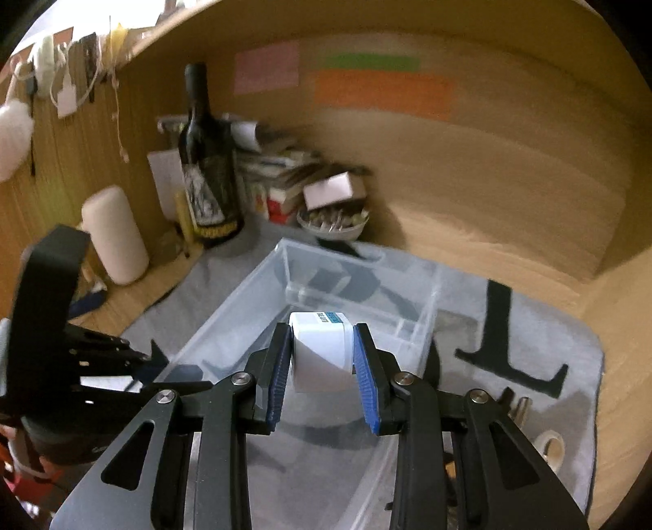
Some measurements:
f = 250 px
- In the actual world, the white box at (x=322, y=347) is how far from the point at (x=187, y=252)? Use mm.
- 329 millimeters
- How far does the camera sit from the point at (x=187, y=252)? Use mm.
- 356 millimeters
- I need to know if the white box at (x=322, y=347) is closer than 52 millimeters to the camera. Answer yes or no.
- no
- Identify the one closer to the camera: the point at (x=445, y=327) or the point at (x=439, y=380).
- the point at (x=439, y=380)
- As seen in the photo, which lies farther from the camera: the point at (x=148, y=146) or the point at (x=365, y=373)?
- the point at (x=148, y=146)
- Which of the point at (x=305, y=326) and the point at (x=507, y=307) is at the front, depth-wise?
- the point at (x=305, y=326)
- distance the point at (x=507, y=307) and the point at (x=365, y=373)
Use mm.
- 267 millimeters
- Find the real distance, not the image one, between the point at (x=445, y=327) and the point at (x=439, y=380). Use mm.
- 62 millimeters
